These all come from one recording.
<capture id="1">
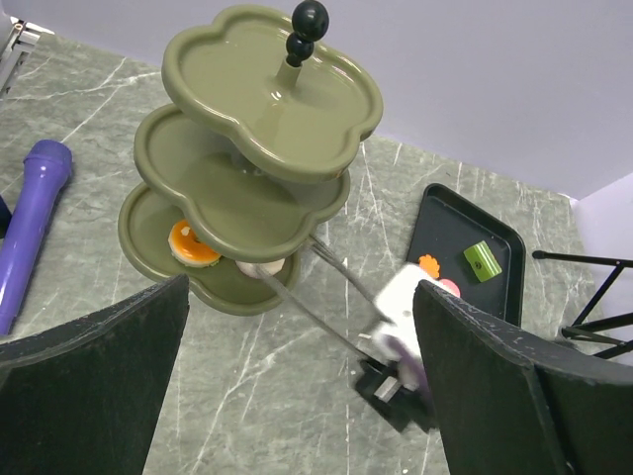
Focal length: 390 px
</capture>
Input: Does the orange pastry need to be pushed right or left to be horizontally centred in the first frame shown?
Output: Right
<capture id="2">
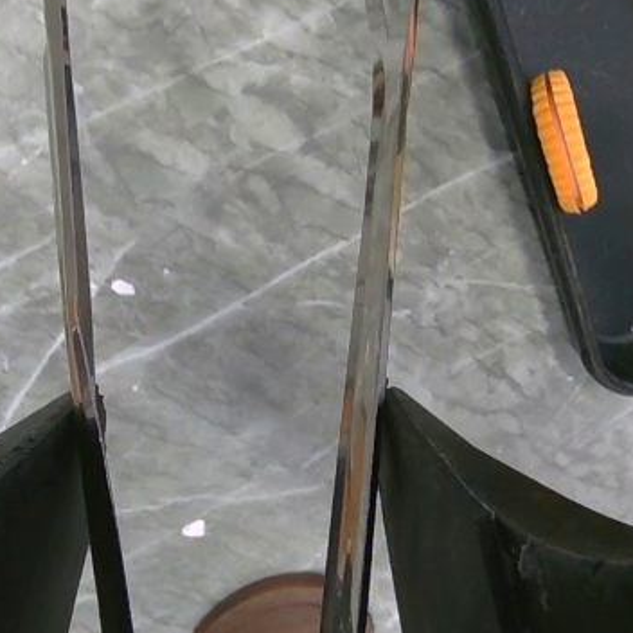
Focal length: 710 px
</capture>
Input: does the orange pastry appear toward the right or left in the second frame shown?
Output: Right
